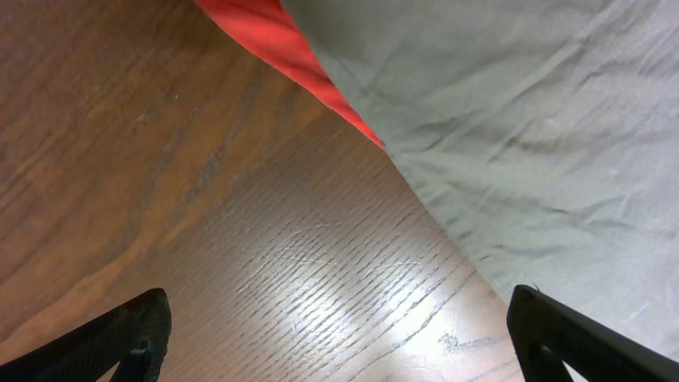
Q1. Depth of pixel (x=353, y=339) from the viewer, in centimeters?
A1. 24.4 cm.

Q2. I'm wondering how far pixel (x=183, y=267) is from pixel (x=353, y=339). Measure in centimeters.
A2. Approximately 12.7 cm.

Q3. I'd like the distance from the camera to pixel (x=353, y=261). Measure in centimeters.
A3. The depth is 23.0 cm.

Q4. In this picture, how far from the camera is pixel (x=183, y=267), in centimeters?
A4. 22.2 cm.

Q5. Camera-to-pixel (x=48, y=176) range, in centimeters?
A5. The depth is 20.2 cm.

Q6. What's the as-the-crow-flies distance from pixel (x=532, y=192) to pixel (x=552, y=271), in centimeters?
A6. Around 6.1 cm, point to point.

